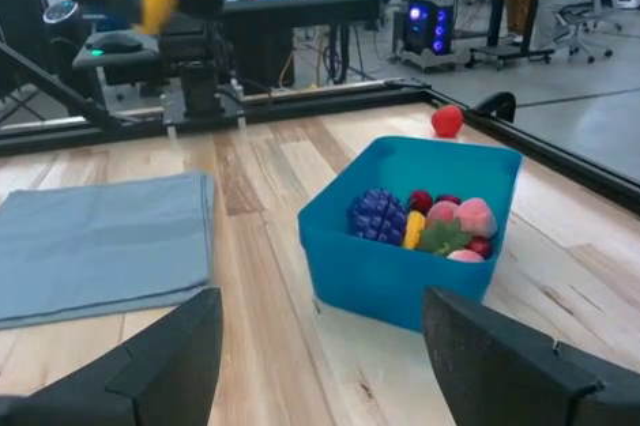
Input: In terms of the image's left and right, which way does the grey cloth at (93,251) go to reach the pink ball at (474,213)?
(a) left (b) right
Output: b
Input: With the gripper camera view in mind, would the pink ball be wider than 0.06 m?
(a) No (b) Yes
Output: a
